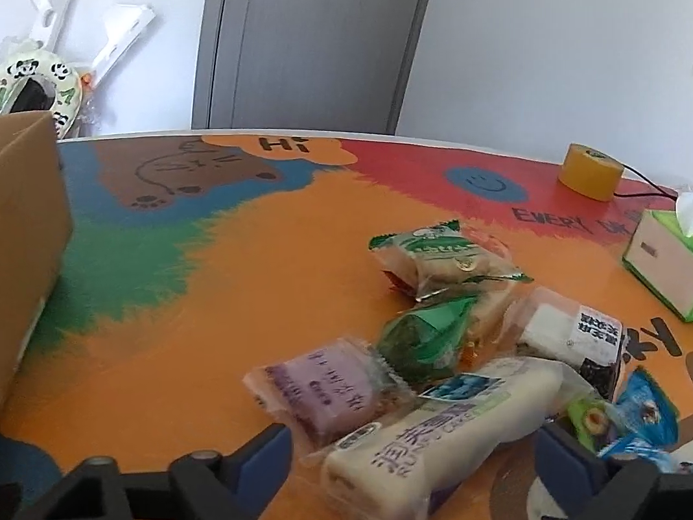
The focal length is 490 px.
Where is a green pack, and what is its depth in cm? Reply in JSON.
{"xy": [426, 330], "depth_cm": 21.1}
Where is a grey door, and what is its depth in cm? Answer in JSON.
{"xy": [322, 7], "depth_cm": 153.1}
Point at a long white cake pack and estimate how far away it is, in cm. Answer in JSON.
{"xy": [439, 434], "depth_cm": 16.9}
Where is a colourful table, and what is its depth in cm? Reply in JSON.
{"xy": [173, 337], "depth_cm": 22.2}
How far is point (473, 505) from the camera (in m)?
0.189
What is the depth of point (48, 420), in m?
0.161
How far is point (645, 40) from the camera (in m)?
0.847
